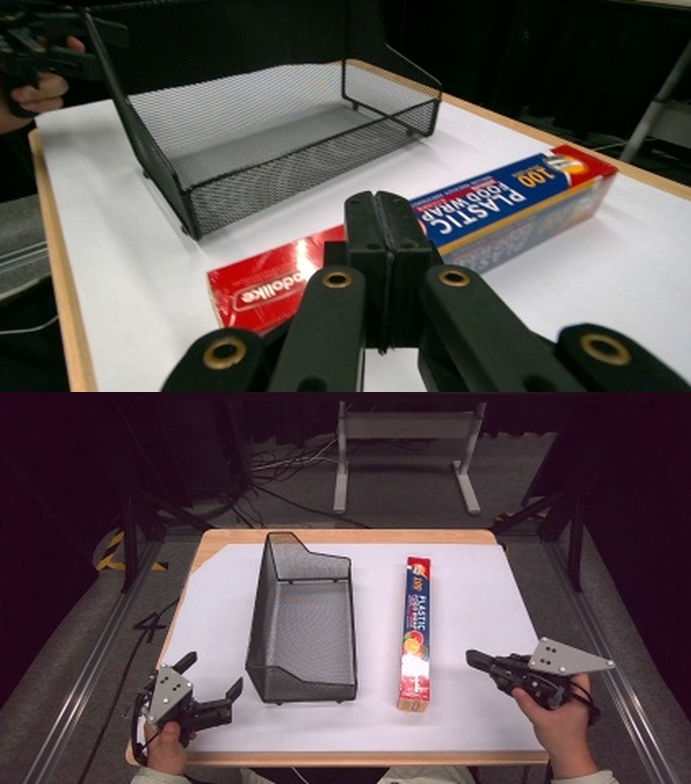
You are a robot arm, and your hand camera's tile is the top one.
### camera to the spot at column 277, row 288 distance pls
It's about 20.1 cm away.

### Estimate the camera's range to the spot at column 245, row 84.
That's 44.2 cm.

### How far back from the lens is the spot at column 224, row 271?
About 20.9 cm.

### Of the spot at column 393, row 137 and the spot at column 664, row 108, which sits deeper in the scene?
The more distant is the spot at column 664, row 108.

